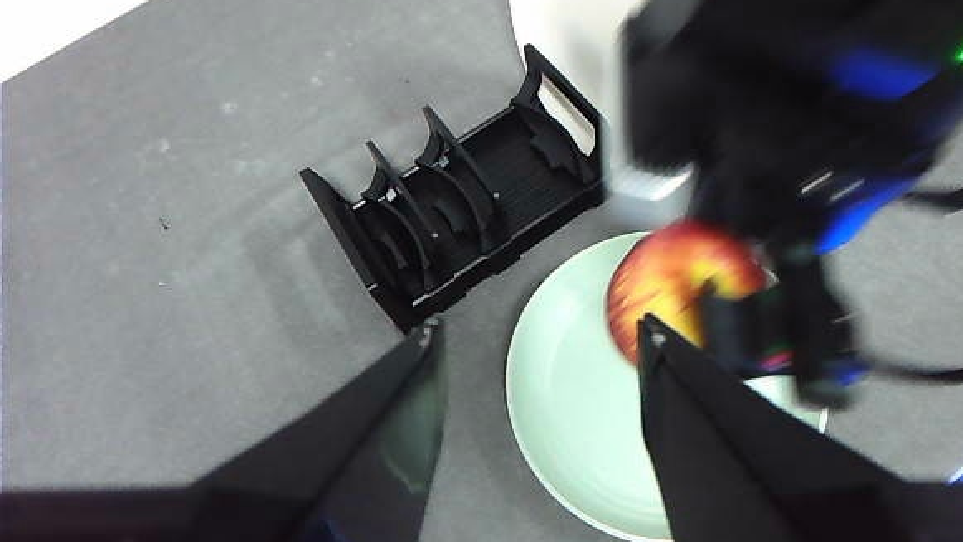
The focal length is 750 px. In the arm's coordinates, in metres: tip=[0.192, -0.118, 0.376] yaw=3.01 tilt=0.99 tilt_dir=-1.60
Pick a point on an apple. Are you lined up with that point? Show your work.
Apple: pixel (687, 259)
Where the gripper would land if lowered vertically: below the picture
Offset right in the picture ≈ 0.035 m
Offset up in the picture ≈ 0.092 m
Picture right, in the arm's axes = (cos(yaw), sin(yaw)) = (cos(3.01), sin(3.01)) = (-0.991, 0.131)
Picture up, in the arm's axes = (-sin(yaw), cos(yaw)) = (-0.131, -0.991)
Move = offset right × picture right + offset up × picture up = 0.035 × (-0.991, 0.131) + 0.092 × (-0.131, -0.991) = (-0.047, -0.087) m
New position = tip + move = (0.192, -0.118) + (-0.047, -0.087) = (0.145, -0.205) m
Length of the move = √((-0.047)² + (-0.087)²) = 0.099 m
Lined up (within 0.02 m)? 0.099 ≥ 0.02, so no
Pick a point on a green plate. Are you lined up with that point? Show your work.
Green plate: pixel (572, 395)
Where the gripper would land if lowered vertically: below the picture
Offset right in the picture ≈ -0.038 m
Offset up in the picture ≈ 0.125 m
Picture right, in the arm's axes = (cos(yaw), sin(yaw)) = (cos(3.01), sin(3.01)) = (-0.991, 0.131)
Picture up, in the arm's axes = (-sin(yaw), cos(yaw)) = (-0.131, -0.991)
Move = offset right × picture right + offset up × picture up = -0.038 × (-0.991, 0.131) + 0.125 × (-0.131, -0.991) = (0.021, -0.129) m
New position = tip + move = (0.192, -0.118) + (0.021, -0.129) = (0.213, -0.247) m
Length of the move = √(0.021² + (-0.129)²) = 0.131 m
Lined up (within 0.02 m)? 0.131 ≥ 0.02, so no
